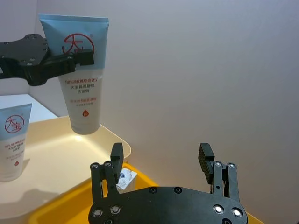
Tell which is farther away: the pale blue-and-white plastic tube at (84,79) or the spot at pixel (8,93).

the spot at pixel (8,93)

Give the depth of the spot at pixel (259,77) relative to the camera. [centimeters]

35.3 cm

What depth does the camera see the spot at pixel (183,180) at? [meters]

0.474 m

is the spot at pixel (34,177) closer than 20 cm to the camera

no

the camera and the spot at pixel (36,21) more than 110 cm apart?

no

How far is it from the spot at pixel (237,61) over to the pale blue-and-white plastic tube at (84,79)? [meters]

0.299 m

